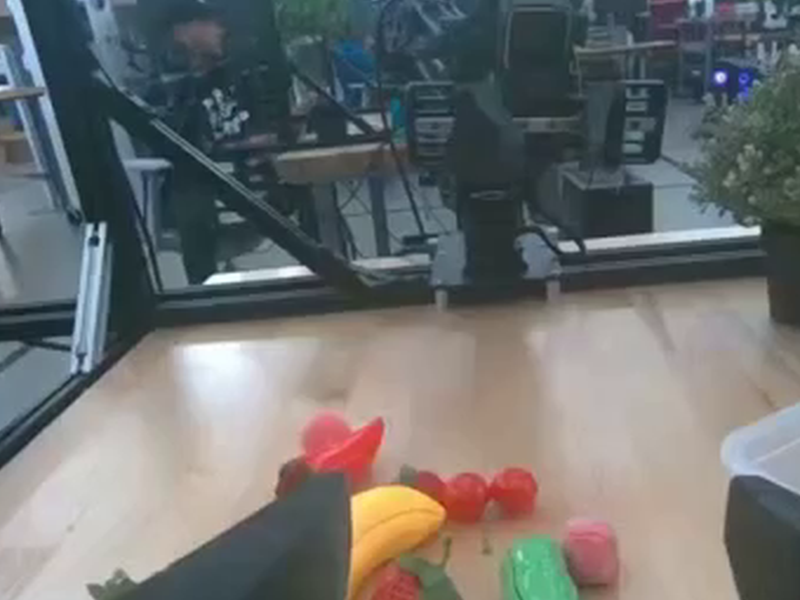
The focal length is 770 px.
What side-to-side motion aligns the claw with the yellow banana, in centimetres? 5.0 cm left.
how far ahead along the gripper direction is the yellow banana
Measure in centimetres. 24.1 cm.
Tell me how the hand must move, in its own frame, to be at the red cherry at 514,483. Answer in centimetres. 1.1 cm right, 13.3 cm down and 27.2 cm forward.
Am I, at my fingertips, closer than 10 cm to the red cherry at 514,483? Nope.
